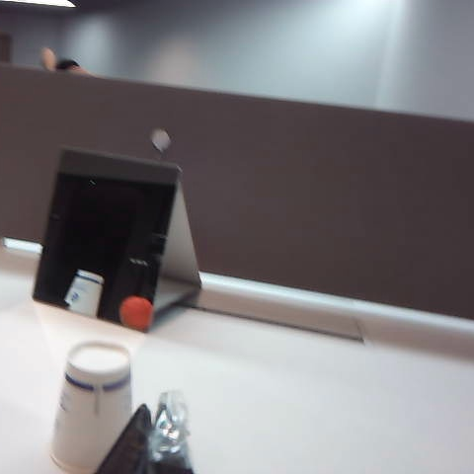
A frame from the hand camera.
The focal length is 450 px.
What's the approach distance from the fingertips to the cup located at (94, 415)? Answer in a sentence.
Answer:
The cup located at (94, 415) lies ahead of the gripper tips, along the gripper axis, by 16.9 cm.
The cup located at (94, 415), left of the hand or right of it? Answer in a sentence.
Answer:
Measured against the claw, the cup located at (94, 415) lies left.
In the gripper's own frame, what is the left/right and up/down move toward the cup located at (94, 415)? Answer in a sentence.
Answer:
The in-plane displacement from the gripper axis to the cup located at (94, 415) amounts to 7.7 cm to the left and 22.9 cm down.
